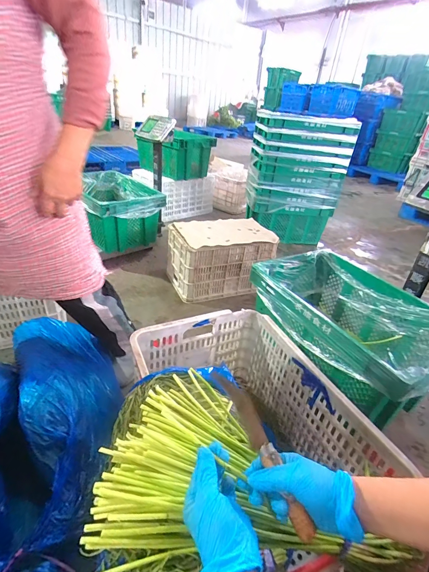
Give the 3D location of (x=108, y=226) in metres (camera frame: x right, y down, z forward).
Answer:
(-0.529, -0.300, 1.521)

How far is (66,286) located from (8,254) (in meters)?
0.15

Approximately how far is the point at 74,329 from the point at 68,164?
650mm

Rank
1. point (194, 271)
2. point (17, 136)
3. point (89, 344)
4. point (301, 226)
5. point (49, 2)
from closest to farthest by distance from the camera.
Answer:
point (49, 2)
point (17, 136)
point (89, 344)
point (194, 271)
point (301, 226)

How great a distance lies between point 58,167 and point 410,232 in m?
2.52

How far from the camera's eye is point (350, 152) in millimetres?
1758

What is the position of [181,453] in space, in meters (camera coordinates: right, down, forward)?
(-0.051, 0.253, 0.459)

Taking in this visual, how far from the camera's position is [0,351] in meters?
1.12

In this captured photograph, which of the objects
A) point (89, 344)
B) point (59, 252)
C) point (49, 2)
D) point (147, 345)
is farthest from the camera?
point (89, 344)

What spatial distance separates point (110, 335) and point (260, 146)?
4.824 feet

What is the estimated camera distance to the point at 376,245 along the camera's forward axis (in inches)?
86.86

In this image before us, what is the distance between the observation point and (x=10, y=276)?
680mm

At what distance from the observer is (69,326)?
104.2cm

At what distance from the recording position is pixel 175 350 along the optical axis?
953 mm

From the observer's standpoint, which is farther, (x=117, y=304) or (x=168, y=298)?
(x=168, y=298)

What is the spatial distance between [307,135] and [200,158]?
0.73 m

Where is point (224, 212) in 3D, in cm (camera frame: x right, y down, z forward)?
(8.9, -64.6, 268.4)

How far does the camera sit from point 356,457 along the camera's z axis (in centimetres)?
68.5

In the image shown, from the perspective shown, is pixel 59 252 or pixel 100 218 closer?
pixel 59 252

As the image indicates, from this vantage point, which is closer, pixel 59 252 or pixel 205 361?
pixel 59 252

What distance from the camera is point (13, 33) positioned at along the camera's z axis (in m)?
0.45

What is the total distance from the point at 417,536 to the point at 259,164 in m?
1.91

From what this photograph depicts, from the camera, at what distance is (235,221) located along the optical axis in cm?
169.7
